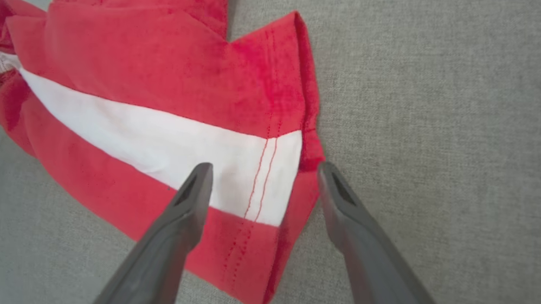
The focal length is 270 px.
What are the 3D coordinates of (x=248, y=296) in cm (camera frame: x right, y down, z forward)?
(-1.0, 6.3, 11.8)

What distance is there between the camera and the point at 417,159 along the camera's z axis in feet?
0.36

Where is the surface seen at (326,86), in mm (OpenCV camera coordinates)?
(28, -33, 133)

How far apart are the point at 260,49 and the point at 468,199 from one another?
11.6cm

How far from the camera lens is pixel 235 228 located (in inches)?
4.88

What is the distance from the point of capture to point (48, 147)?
0.572ft

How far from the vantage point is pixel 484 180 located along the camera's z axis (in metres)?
0.10

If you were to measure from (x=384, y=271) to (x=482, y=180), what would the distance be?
6.8cm

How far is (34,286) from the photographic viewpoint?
17.3 cm

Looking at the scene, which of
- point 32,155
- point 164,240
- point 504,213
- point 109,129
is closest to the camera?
point 164,240

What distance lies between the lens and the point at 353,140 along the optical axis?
121 millimetres

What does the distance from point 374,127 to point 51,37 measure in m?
0.20

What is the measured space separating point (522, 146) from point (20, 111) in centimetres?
31.2

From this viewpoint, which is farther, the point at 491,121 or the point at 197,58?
the point at 197,58

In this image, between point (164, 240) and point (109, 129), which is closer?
point (164, 240)

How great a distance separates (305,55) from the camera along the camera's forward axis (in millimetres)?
137

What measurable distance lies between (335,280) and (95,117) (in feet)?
0.52

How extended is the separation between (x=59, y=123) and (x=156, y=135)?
0.09 m

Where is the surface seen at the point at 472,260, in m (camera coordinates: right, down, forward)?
(0.074, 0.040, 0.096)

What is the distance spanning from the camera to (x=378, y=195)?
0.367ft

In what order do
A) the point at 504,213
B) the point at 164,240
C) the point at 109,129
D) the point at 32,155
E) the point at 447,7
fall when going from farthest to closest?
the point at 32,155, the point at 109,129, the point at 447,7, the point at 504,213, the point at 164,240

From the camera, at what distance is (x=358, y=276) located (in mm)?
71

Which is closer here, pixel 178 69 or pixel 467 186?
pixel 467 186
